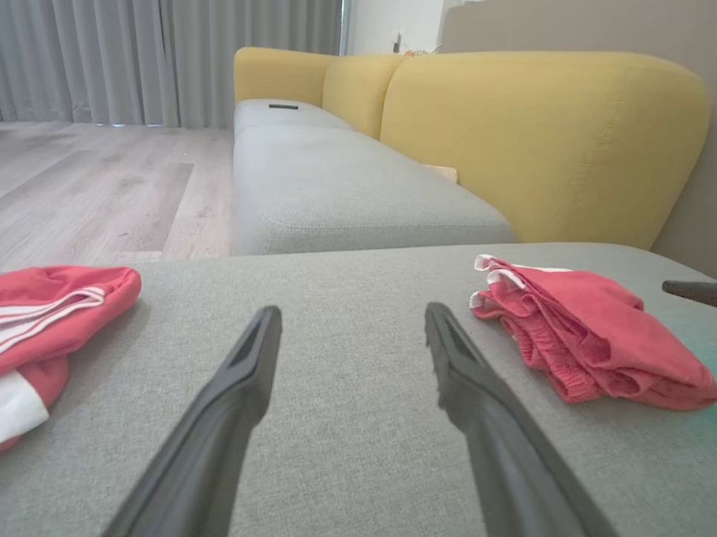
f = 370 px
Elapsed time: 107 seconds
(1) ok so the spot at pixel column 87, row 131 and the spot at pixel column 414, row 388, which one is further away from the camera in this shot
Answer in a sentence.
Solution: My answer is the spot at pixel column 87, row 131.
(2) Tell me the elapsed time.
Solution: 107 seconds
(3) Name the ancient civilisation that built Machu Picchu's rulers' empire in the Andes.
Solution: The Inca civilisation built that empire.
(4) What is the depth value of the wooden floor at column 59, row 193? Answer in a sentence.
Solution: Its depth is about 62.7 in.
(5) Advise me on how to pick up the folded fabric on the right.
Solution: Pinch the folded layers together and lift gently.
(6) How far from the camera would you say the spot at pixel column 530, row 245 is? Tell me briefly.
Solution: Roughly 22.4 in.
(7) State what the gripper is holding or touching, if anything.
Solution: The gripper is open and isn't holding anything.
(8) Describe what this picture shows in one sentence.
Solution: A gripper's two dark fingers reach over a grey cushioned surface with red-and-white fabric items on either side, with a yellow-backed sofa, a pale wooden floor and grey curtains beyond.
